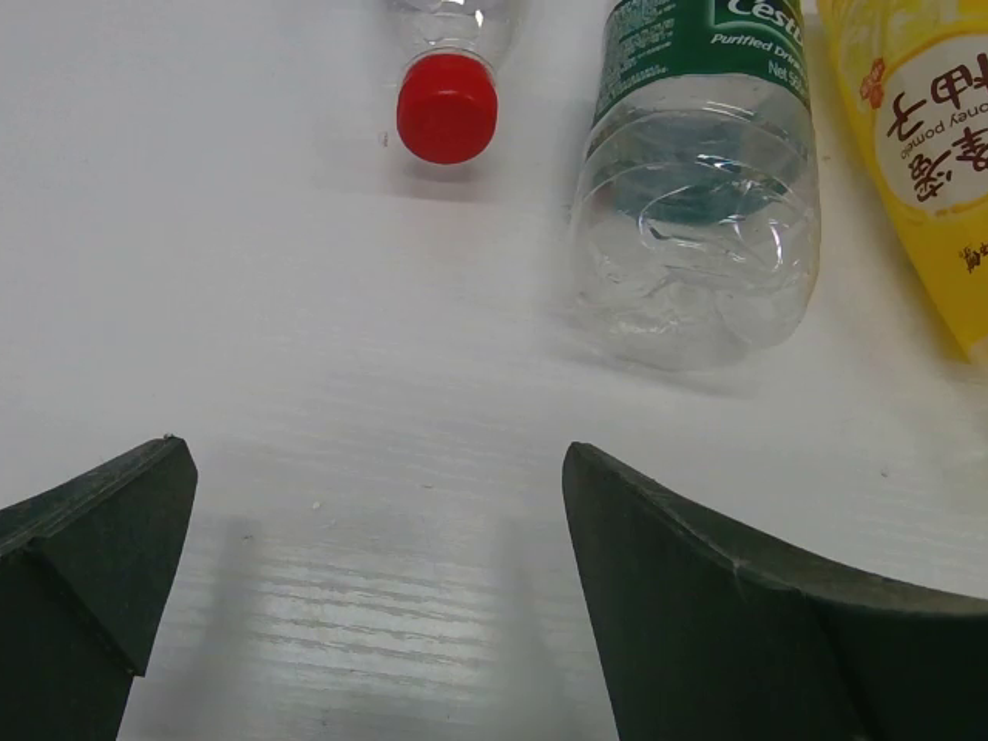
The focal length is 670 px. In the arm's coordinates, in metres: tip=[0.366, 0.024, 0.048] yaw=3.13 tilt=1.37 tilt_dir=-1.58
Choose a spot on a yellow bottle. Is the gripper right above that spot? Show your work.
Yellow bottle: at (953, 170)
Going straight down, the gripper lands at: (379, 509)
Gap right in the image ≈ 0.169 m
Gap up in the image ≈ 0.093 m
Image right, in the arm's axes = (cos(yaw), sin(yaw)) = (cos(3.13), sin(3.13)) = (-1.000, 0.012)
Image up, in the arm's axes = (-sin(yaw), cos(yaw)) = (-0.012, -1.000)
Move = gap right × image right + gap up × image up = 0.169 × (-1.000, 0.012) + 0.093 × (-0.012, -1.000) = (-0.170, -0.091) m
New position = tip + move = (0.366, 0.024) + (-0.170, -0.091) = (0.196, -0.067) m
Distance to move = √((-0.170)² + (-0.091)²) = 0.193 m
Lined up (within 0.02 m)? 0.193 ≥ 0.02, so no
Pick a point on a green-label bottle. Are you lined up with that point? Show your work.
Green-label bottle: at (698, 216)
Going straight down, the gripper lands at: (379, 509)
Gap right in the image ≈ 0.081 m
Gap up in the image ≈ 0.062 m
Image right, in the arm's axes = (cos(yaw), sin(yaw)) = (cos(3.13), sin(3.13)) = (-1.000, 0.012)
Image up, in the arm's axes = (-sin(yaw), cos(yaw)) = (-0.012, -1.000)
Move = gap right × image right + gap up × image up = 0.081 × (-1.000, 0.012) + 0.062 × (-0.012, -1.000) = (-0.082, -0.061) m
New position = tip + move = (0.366, 0.024) + (-0.082, -0.061) = (0.284, -0.037) m
Distance to move = √((-0.082)² + (-0.061)²) = 0.102 m
Lined up (within 0.02 m)? 0.102 ≥ 0.02, so no
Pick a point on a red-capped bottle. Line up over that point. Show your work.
Red-capped bottle: at (446, 105)
Going straight down, the gripper lands at: (379, 509)
Gap right in the image ≈ 0.019 m
Gap up in the image ≈ 0.116 m
Image right, in the arm's axes = (cos(yaw), sin(yaw)) = (cos(3.13), sin(3.13)) = (-1.000, 0.012)
Image up, in the arm's axes = (-sin(yaw), cos(yaw)) = (-0.012, -1.000)
Move = gap right × image right + gap up × image up = 0.019 × (-1.000, 0.012) + 0.116 × (-0.012, -1.000) = (-0.020, -0.116) m
New position = tip + move = (0.366, 0.024) + (-0.020, -0.116) = (0.346, -0.092) m
Distance to move = √((-0.020)² + (-0.116)²) = 0.118 m
Lined up to begin with (within 0.02 m)? 0.118 ≥ 0.02, so no
